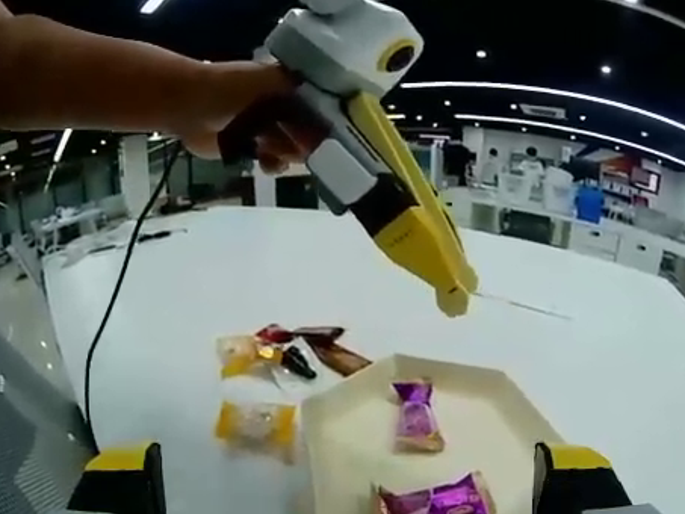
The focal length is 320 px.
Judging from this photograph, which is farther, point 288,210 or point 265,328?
point 288,210

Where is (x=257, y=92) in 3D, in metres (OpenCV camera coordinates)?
(-0.049, -0.099, 0.168)

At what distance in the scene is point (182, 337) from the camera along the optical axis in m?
0.402

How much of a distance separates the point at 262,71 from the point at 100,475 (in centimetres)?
20.9

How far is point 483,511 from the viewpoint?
14.2 centimetres

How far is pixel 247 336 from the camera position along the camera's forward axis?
0.388 metres

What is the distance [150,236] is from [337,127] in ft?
4.125

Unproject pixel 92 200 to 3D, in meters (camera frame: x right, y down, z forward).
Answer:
(-4.717, -1.301, 4.676)

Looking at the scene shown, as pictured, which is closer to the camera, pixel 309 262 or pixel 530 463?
pixel 530 463

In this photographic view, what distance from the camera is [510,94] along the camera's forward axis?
4598 mm

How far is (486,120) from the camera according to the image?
5.441 meters

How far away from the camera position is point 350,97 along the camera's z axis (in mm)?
180

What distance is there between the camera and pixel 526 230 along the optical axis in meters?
2.819

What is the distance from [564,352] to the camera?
1.124 feet

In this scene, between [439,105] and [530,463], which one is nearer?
[530,463]

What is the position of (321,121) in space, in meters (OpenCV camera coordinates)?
(-0.011, -0.070, 0.154)

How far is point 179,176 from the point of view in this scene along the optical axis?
5.129m

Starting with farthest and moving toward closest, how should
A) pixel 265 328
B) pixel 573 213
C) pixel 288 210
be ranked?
pixel 573 213, pixel 288 210, pixel 265 328

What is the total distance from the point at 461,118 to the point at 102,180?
7.018 meters

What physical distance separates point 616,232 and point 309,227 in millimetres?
2087

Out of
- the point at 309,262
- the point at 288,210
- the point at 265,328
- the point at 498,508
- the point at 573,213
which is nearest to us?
the point at 498,508

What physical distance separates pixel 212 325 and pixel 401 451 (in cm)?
33.0

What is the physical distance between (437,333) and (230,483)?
318 millimetres
